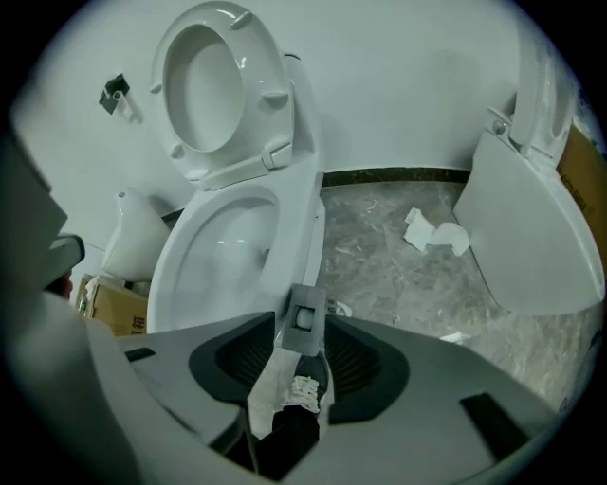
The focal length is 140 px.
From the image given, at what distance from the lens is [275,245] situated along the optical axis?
0.19 m

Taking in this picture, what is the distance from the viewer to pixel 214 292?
1.111 feet

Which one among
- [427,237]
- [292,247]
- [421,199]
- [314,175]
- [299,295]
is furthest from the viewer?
[421,199]

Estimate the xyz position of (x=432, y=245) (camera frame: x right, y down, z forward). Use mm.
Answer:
(531, 20, 463)

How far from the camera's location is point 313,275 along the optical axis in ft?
1.70

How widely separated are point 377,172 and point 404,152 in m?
0.17

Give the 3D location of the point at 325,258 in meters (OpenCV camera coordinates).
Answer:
(0.095, 0.070, 0.571)

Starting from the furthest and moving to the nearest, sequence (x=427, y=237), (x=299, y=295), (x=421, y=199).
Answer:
(x=421, y=199)
(x=427, y=237)
(x=299, y=295)

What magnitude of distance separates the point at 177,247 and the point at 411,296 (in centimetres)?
71.3

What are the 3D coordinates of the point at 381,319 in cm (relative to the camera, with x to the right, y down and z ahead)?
(26.3, 26.1, 40.3)

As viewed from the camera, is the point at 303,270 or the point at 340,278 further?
the point at 340,278

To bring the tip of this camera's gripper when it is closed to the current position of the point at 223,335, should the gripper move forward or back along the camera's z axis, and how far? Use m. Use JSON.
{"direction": "back", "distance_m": 0.046}

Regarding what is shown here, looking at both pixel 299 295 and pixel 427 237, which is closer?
pixel 299 295

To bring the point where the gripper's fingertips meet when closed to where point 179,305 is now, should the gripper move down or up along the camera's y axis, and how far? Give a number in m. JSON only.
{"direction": "down", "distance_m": 0.087}

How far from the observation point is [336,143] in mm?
575

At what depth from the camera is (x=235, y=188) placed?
32.0 cm

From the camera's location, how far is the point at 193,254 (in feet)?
1.05

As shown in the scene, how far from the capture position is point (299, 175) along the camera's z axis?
261 mm

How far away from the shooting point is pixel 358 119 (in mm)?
465

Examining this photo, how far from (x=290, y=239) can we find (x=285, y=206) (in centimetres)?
6.7

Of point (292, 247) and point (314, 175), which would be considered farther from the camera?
point (314, 175)

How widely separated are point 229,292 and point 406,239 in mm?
666

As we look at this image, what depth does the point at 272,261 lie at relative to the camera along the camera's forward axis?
0.18 m

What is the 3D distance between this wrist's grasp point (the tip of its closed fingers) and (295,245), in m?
0.09

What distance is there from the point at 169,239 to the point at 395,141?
92.2 centimetres

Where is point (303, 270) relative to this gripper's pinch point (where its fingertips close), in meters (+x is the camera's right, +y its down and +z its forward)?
(0.008, -0.014, 0.082)

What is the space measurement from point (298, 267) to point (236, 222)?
1.076 feet
